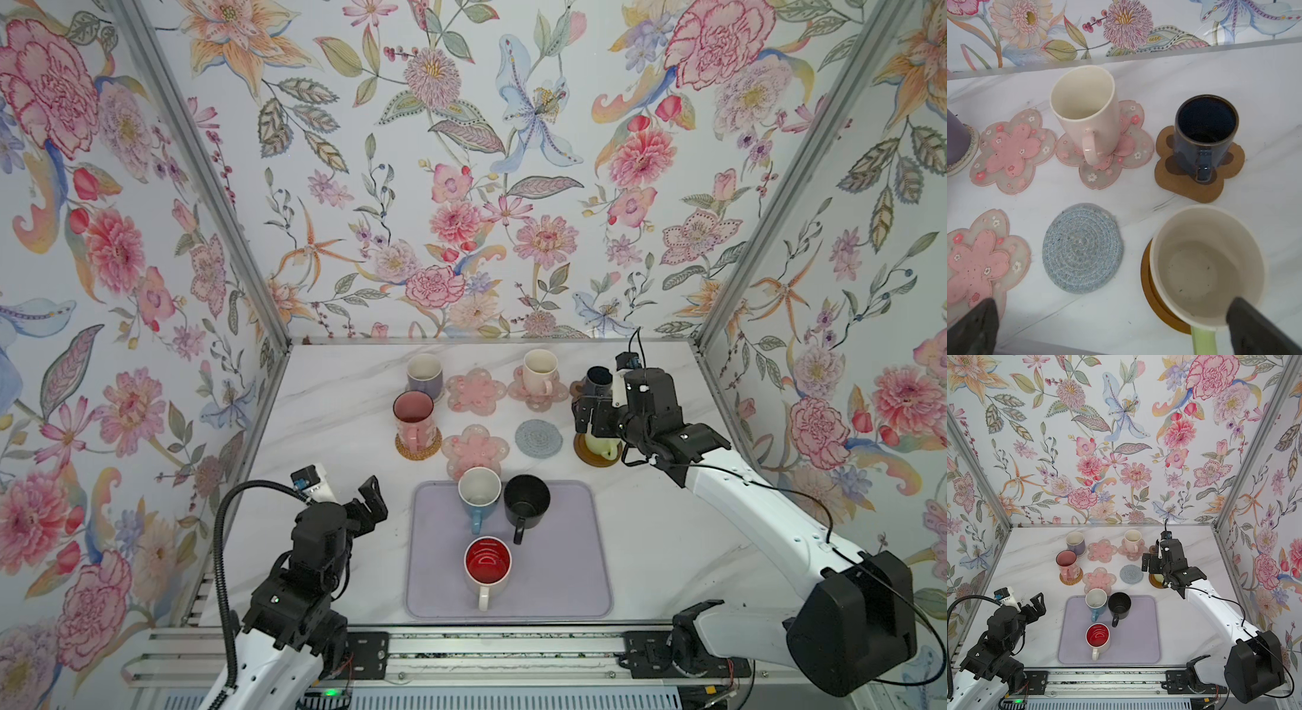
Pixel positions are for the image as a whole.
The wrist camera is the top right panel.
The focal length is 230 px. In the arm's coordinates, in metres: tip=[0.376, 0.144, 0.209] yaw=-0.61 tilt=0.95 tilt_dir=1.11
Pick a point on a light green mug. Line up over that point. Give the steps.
Light green mug: at (1206, 266)
Where the gripper would land: (1142, 306)
Gap right in the picture: about 0.074 m
Gap up in the picture: about 0.037 m
Picture right, in the arm's axes = (cos(yaw), sin(yaw)) = (cos(-0.61), sin(-0.61)) = (0.820, -0.573)
Picture up, in the arm's axes = (-sin(yaw), cos(yaw)) = (0.573, 0.820)
Move = gap right * picture right + gap up * picture up = 0.074 * (0.820, -0.573) + 0.037 * (0.573, 0.820) = (0.082, -0.012) m
Target = tip + move = (0.376, 0.144) + (0.082, -0.012) = (0.458, 0.132) m
Length of the move = sqrt(0.082^2 + (-0.012)^2) = 0.083 m
Lined up before the move (within 0.02 m)? 0.083 >= 0.02, so no
